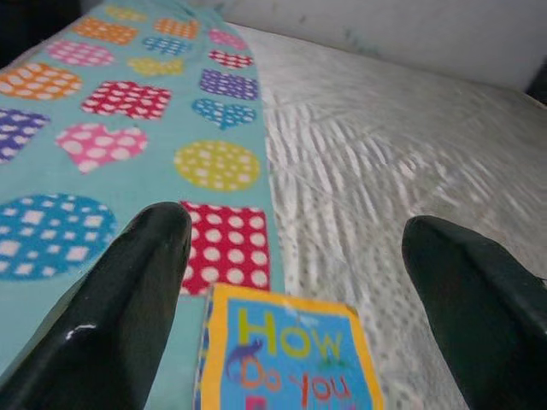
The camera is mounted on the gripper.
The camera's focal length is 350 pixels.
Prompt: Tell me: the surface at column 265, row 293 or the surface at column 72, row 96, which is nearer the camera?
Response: The surface at column 265, row 293.

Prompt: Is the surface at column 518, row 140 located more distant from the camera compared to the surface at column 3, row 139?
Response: Yes.

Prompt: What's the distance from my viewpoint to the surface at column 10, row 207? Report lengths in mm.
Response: 374 mm.

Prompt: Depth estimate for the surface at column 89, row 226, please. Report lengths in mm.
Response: 380 mm.

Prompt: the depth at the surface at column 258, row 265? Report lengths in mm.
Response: 394 mm.

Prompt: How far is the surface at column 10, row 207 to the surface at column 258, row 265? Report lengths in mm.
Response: 277 mm.

